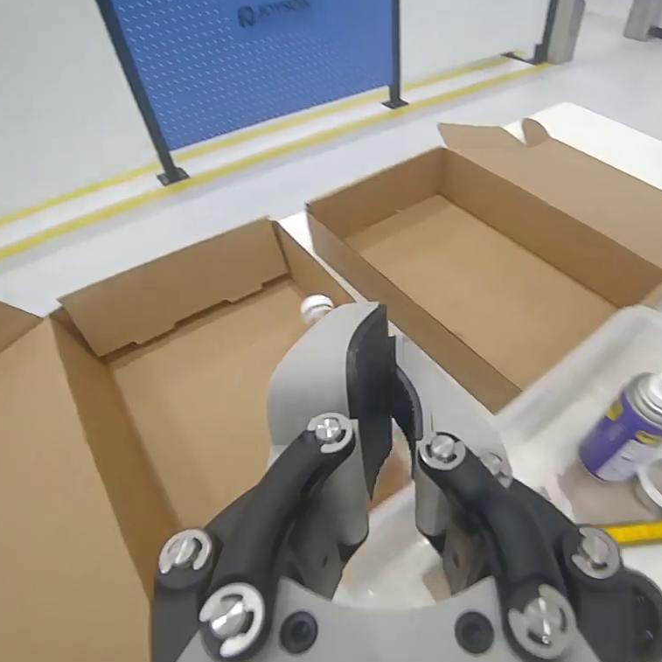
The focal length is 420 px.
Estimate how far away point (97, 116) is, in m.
1.863
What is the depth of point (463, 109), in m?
2.638
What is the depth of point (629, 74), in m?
3.062
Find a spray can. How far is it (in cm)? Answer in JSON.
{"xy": [652, 409], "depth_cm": 26.0}
